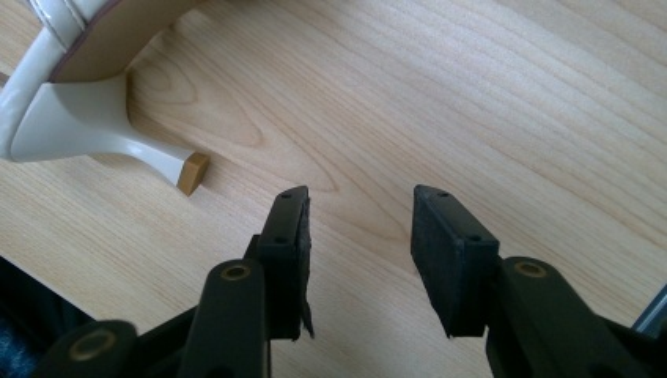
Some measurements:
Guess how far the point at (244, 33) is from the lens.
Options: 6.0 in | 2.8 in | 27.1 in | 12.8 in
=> 6.0 in
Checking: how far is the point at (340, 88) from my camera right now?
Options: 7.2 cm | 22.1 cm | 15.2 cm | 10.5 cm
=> 15.2 cm
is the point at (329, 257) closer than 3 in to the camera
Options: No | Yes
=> No
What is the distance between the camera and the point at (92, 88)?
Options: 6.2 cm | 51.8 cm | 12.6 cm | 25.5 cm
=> 12.6 cm
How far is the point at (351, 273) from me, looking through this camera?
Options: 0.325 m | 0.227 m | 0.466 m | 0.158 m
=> 0.158 m
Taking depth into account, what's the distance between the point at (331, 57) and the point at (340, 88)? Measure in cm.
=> 1.4 cm
